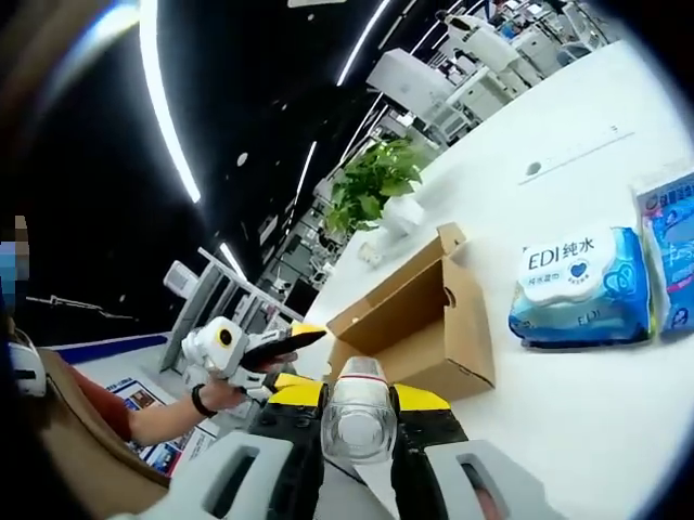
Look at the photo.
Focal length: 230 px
the spot at (359, 115) depth (m) ... 4.884
the spot at (283, 278) observed depth (m) ... 5.239
Distance (the spot at (429, 376), the spot at (235, 382)) (m) ... 0.242
which nearer the spot at (429, 376) or the spot at (271, 433) ... spot at (271, 433)
